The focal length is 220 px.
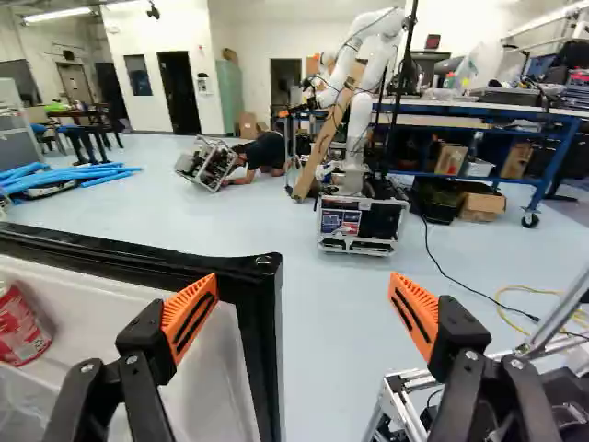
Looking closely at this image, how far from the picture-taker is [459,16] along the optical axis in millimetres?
4954

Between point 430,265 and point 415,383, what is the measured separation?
1.39 m

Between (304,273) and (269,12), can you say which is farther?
(269,12)

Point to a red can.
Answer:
(21, 327)

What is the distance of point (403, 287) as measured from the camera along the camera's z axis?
155 mm

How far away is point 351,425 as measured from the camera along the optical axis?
0.72 metres

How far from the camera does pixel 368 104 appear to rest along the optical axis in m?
1.24

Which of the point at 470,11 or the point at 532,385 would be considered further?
the point at 470,11

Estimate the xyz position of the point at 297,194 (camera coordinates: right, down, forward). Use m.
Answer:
(-0.070, -0.399, 2.401)

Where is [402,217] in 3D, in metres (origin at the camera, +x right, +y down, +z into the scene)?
(0.619, -0.085, 1.377)

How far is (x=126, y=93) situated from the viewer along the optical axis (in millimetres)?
6004

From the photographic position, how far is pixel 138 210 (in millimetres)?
2085

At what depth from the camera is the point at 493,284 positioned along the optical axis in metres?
1.39

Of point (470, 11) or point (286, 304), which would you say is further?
point (470, 11)

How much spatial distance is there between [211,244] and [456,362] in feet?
5.57

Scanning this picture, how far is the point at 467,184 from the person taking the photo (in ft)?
7.40

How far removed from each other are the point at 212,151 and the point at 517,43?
749.0cm

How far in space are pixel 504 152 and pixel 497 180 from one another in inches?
9.90
